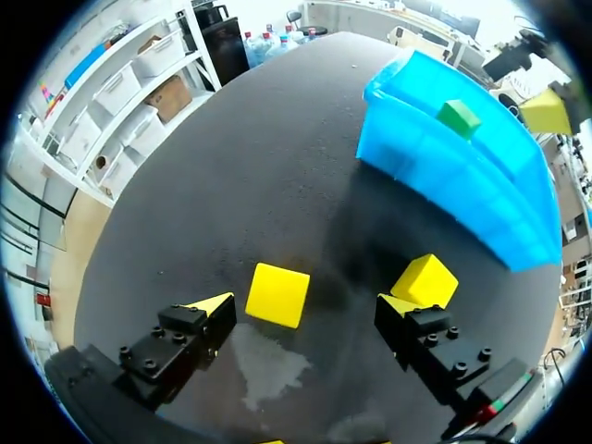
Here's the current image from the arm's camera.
### How much distance separates the camera from the surface at 314,351? No need to be exact.
About 11 cm.

### Which of the surface at 320,327 and the surface at 403,116 is at the front, depth-wise?
The surface at 403,116.

### distance camera the surface at 324,201
No need to be exact.
About 15 cm.

### Between the surface at 417,295 and the surface at 207,117, which is at greater depth?
The surface at 207,117.

### the depth at the surface at 242,368? No need to be exact.
About 11 cm.

### The surface at 320,327 and the surface at 324,201: distance? No need to be exact.
About 9 cm.

### How much is the distance from the surface at 417,295 to the surface at 242,368? No need to be exact.
About 13 cm.

### So how far is the surface at 403,116 from the surface at 314,351? No need to be exact.
About 16 cm.

